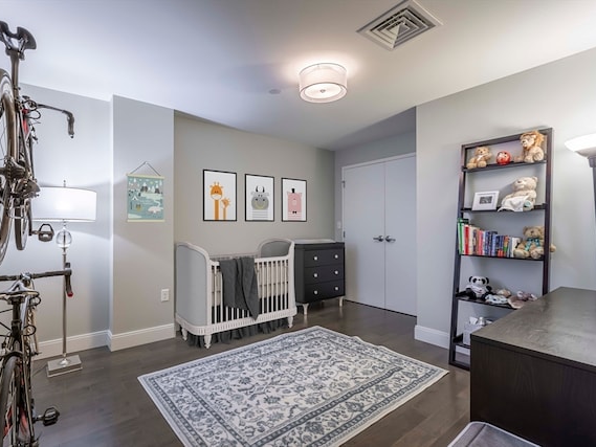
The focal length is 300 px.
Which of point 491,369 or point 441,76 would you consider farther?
point 441,76

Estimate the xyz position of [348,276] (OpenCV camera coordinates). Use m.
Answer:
(0.77, 0.82, 4.67)

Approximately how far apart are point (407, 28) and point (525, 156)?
51.3 inches

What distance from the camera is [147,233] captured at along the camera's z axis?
9.49 ft

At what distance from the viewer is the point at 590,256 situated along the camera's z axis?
6.91 ft

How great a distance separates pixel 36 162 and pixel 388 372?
336 centimetres

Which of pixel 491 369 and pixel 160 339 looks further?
pixel 160 339

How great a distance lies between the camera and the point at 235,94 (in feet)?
8.70

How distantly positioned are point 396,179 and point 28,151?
3.72 meters

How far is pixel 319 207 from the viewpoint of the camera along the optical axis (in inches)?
187

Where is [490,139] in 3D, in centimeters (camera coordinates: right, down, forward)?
(155, -68, 250)

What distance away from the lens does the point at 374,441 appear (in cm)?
161

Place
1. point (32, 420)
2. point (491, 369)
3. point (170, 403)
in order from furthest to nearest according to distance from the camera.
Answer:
point (170, 403) → point (32, 420) → point (491, 369)

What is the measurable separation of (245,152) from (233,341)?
2265mm

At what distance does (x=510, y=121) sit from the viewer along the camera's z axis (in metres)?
2.46

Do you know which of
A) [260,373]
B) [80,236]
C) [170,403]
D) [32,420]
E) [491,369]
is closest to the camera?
[491,369]

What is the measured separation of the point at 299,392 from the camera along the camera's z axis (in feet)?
6.69

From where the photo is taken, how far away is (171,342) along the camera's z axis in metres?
2.91

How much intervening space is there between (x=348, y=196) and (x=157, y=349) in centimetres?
325

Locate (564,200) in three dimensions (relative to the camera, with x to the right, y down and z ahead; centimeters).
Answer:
(189, -16, 221)

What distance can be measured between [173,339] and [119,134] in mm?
2045

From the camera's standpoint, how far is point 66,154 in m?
2.62

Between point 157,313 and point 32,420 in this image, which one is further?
point 157,313
